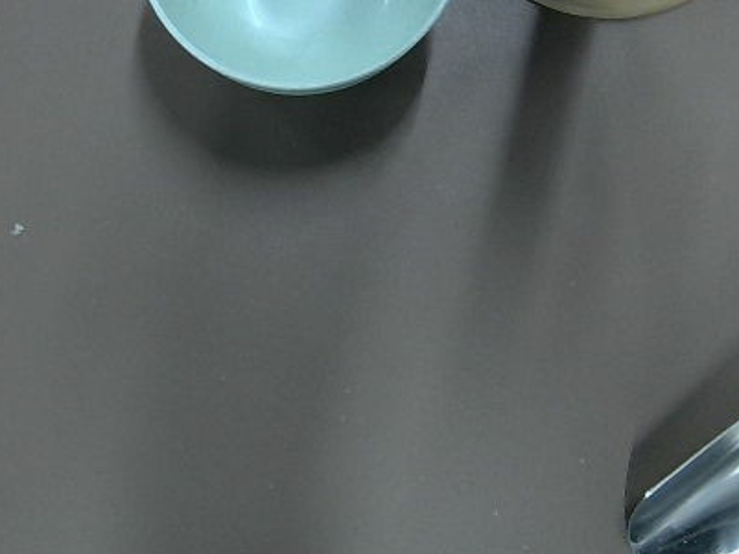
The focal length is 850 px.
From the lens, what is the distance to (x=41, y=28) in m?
0.394

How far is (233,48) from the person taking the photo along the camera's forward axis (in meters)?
0.373

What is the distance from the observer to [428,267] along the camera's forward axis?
0.391 meters

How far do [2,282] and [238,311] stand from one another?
0.112 m

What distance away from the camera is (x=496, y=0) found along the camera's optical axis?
1.323 feet

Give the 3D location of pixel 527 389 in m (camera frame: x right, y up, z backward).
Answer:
(0.070, -0.050, -0.388)

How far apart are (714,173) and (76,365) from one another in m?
0.302

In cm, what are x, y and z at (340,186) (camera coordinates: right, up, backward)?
(-1.4, 4.2, -39.3)

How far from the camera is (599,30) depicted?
0.403 metres

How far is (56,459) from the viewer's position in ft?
1.240

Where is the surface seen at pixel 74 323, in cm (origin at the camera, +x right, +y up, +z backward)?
(-13.6, -2.1, -38.3)

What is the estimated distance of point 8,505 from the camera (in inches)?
14.78

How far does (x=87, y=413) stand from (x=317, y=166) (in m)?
0.155

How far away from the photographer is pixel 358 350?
387 millimetres

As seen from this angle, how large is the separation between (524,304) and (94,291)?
0.643 feet

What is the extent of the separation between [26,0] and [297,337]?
0.684 ft

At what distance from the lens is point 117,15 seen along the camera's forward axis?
396 millimetres

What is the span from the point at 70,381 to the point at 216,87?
15.3cm
